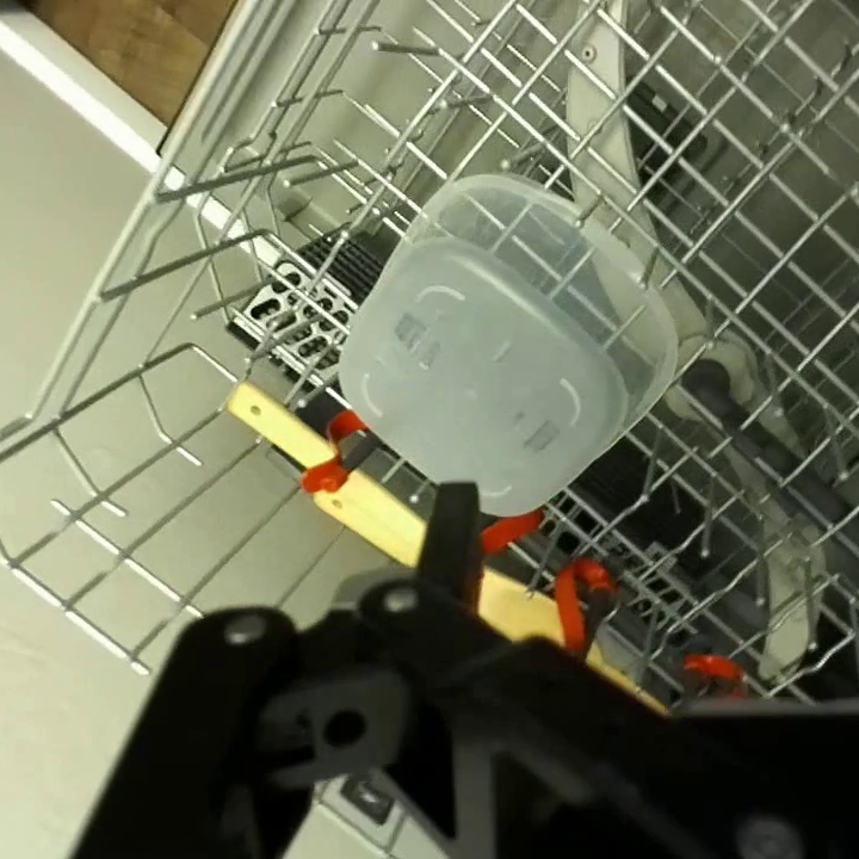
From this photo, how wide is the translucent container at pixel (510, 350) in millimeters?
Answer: About 141 millimetres.
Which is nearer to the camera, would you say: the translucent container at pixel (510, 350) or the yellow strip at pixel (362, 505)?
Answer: The translucent container.
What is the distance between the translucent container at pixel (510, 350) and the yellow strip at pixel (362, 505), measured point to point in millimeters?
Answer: About 208 millimetres.
